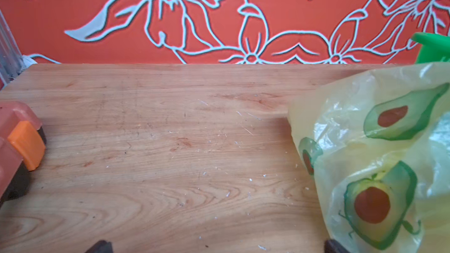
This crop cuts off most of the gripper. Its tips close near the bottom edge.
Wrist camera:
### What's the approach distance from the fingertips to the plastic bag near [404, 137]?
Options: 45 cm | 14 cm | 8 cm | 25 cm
8 cm

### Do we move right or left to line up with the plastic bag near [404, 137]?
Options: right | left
right

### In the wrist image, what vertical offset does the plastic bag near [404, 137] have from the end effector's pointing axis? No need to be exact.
Up by 1 cm.

